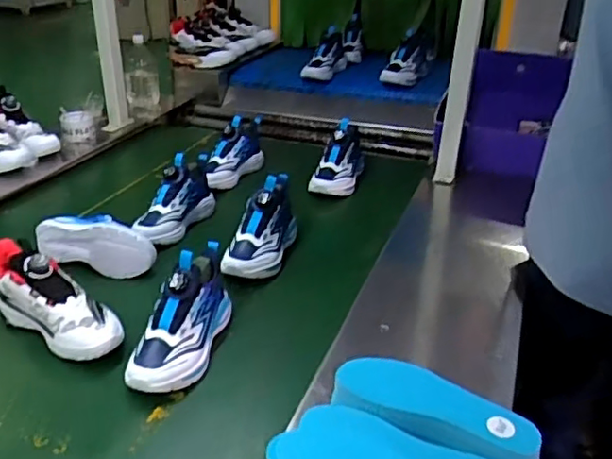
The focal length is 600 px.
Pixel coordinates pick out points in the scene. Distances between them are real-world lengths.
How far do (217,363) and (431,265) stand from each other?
0.689 m

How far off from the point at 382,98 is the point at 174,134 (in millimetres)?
566

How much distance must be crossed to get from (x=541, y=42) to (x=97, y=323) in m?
1.354

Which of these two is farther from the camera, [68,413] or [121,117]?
[121,117]

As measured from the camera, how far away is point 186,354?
0.785 m

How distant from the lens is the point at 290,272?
1011 mm

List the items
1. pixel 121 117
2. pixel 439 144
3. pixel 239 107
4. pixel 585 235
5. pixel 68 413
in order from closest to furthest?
1. pixel 68 413
2. pixel 585 235
3. pixel 439 144
4. pixel 121 117
5. pixel 239 107

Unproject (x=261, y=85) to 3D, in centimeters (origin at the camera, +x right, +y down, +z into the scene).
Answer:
(-13.4, -42.7, 177.3)

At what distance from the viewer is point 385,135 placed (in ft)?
5.088

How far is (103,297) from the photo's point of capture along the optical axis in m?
0.951

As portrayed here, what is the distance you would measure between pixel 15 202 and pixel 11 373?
1.993 feet

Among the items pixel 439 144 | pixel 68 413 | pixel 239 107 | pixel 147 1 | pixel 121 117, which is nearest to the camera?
pixel 68 413

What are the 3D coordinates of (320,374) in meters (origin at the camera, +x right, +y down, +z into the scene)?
(0.018, 0.182, 0.756)

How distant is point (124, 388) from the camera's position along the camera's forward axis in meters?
0.756

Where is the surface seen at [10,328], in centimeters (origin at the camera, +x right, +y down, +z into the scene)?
(-43.5, 14.6, 85.7)

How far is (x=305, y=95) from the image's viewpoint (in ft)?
5.574

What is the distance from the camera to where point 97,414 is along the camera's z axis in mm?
722

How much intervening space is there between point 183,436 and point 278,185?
47.9 cm

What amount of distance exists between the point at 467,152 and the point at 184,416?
890 millimetres

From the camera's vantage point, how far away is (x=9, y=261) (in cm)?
81.7

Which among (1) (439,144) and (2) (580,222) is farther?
(1) (439,144)

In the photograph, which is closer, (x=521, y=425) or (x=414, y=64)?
(x=521, y=425)

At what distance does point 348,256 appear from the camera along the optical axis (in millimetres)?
1062
